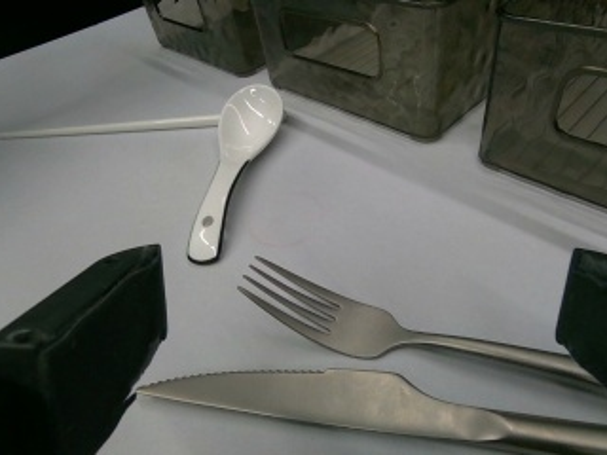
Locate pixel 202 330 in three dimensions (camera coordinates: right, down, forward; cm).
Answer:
(-4.2, 4.3, 17.4)

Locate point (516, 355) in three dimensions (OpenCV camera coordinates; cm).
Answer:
(7.3, 4.4, 13.7)

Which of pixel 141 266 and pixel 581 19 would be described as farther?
pixel 581 19

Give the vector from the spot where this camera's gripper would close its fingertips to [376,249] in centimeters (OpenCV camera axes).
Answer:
(2.0, 0.3, 7.4)

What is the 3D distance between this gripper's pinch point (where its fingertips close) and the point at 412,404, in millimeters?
62

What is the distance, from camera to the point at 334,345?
0.16 m

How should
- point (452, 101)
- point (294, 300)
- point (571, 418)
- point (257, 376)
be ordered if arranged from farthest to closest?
point (452, 101) → point (294, 300) → point (257, 376) → point (571, 418)

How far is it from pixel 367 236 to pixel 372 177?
0.04 meters

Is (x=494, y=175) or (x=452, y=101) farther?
(x=452, y=101)

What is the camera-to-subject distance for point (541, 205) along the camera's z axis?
7.23 inches

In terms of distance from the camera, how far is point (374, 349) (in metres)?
0.15

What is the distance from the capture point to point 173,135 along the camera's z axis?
29.4 cm

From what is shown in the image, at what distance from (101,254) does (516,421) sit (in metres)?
0.20

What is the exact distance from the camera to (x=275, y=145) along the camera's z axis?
10.26 inches

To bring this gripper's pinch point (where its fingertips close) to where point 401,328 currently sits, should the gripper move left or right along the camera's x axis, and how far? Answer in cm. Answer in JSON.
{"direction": "right", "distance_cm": 2.4}

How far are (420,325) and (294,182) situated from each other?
0.11 metres

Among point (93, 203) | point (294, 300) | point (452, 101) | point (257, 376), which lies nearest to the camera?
point (257, 376)

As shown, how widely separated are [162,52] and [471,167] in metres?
0.34

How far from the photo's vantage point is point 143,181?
26.2cm

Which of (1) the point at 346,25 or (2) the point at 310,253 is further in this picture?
(1) the point at 346,25

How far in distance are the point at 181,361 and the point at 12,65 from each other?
0.47 m

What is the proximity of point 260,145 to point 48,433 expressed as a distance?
207 mm

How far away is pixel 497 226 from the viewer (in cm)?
18.1

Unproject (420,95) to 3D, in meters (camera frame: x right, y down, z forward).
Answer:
(0.063, -0.071, 0.220)

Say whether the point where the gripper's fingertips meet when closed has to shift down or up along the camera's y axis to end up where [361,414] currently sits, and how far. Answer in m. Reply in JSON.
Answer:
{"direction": "down", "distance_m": 0.056}

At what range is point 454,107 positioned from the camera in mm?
234

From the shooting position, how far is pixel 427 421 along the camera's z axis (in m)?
0.13
